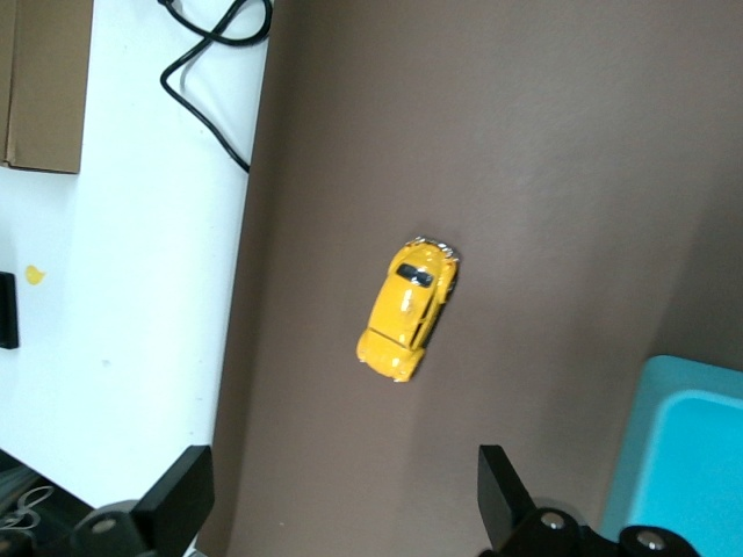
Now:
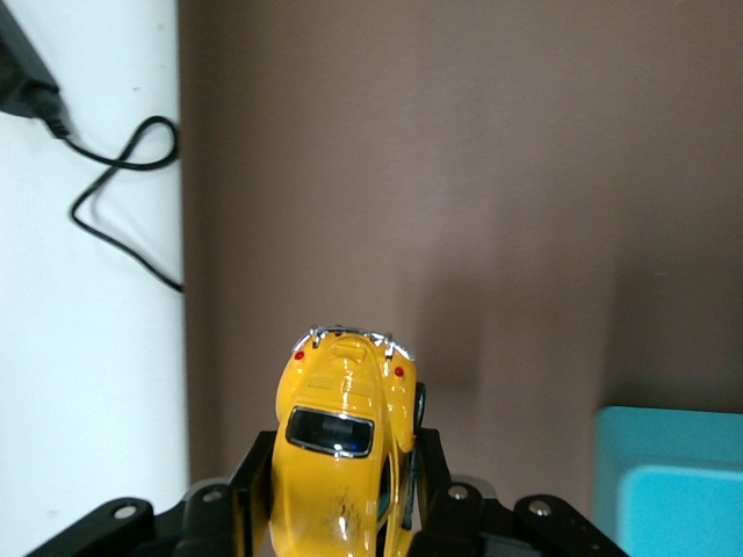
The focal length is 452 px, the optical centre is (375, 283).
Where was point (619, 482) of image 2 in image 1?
[656, 405]
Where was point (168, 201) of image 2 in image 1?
[252, 79]
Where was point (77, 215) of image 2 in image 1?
[168, 81]
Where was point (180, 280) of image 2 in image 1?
[248, 160]
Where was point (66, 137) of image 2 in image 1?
[171, 4]
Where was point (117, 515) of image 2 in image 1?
on the gripper
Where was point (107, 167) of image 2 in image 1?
[201, 39]
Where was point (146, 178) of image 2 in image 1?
[235, 54]
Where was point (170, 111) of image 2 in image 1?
out of view
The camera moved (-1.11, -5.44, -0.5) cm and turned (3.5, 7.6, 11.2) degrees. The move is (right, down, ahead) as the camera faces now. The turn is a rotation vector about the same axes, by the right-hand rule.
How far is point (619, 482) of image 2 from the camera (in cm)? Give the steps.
Match in image 1: (656, 405)
Lens distortion: small
Corrected for the turn = (656, 405) rotated by (-3.5, -7.6, -11.2) degrees = (602, 377)
Disparity in y = 377 − 482 = -105 px
Pixels from centre = 377 − 283 = 94 px
Depth = (focal length × move down − pixels from centre × move ahead) ÷ disparity = (452 × (-5.44) − 94 × (-0.5)) ÷ (-105) = (-2458.88 − (-47)) ÷ (-105) = -2411.88 ÷ (-105) = 23.0 cm
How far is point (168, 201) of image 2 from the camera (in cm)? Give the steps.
Match in image 1: (252, 79)
Lens distortion: small
Corrected for the turn = (252, 79) rotated by (-3.5, -7.6, -11.2) degrees = (153, 136)
Disparity in y = 136 − 201 = -65 px
Pixels from centre = 136 − 283 = -147 px
Depth = (focal length × move down − pixels from centre × move ahead) ÷ disparity = (452 × (-5.44) − (-147) × (-0.5)) ÷ (-65) = (-2458.88 − 73.5) ÷ (-65) = -2532.38 ÷ (-65) = 39.0 cm
